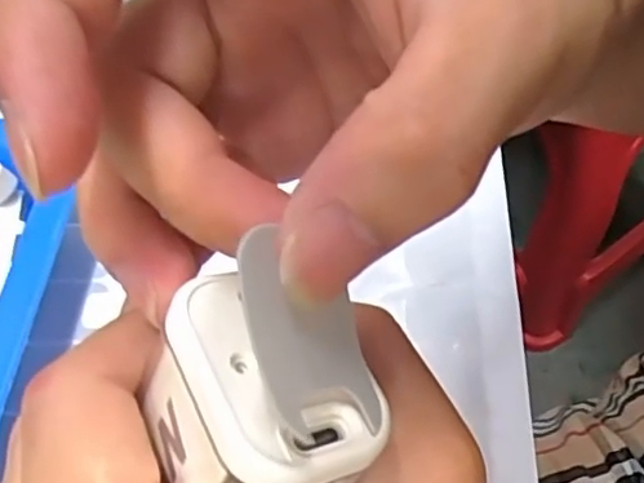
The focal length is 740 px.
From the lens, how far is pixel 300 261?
110 millimetres

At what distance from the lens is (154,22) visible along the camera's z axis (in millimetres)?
127

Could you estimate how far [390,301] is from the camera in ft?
0.915

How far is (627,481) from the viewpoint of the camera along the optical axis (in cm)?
37.8

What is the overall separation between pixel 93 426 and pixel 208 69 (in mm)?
64

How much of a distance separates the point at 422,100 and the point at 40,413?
78 millimetres

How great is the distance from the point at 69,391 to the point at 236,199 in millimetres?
41

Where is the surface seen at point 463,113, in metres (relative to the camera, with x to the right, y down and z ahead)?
(0.021, -0.019, 0.109)

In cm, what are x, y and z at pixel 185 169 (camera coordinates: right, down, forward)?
(-2.2, -1.2, 12.0)

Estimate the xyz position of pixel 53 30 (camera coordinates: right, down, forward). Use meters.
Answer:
(-0.035, -0.028, 0.100)

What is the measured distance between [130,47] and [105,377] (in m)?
0.055

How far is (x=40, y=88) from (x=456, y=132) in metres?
0.056

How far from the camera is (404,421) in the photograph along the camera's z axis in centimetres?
12.8

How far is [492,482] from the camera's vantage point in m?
0.243

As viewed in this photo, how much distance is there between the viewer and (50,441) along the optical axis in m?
0.118

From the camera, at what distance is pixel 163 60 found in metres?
0.129

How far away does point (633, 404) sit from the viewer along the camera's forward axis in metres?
0.428
